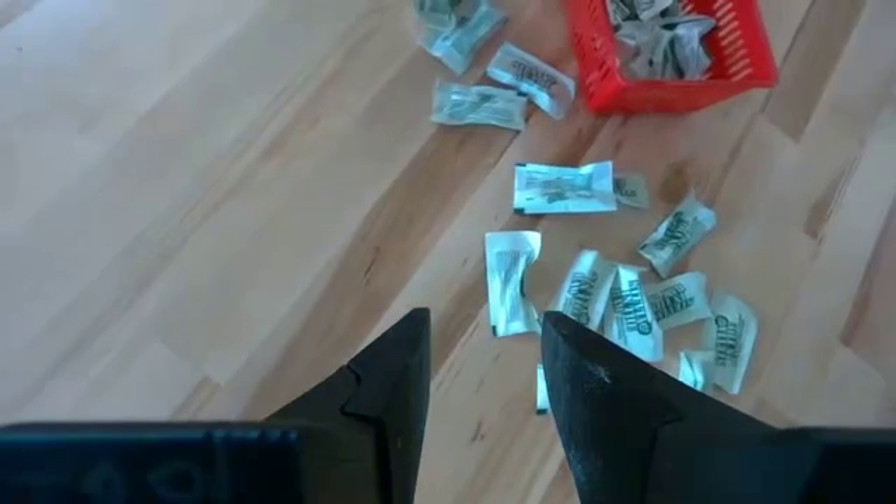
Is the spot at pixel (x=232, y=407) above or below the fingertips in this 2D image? below
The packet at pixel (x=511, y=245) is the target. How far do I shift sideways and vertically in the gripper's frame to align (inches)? right by 1.0in / down by 1.3in
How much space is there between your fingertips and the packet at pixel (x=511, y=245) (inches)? ~6.6in
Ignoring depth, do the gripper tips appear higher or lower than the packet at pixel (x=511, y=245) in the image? lower
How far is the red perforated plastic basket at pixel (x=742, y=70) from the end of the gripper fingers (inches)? ~11.6in
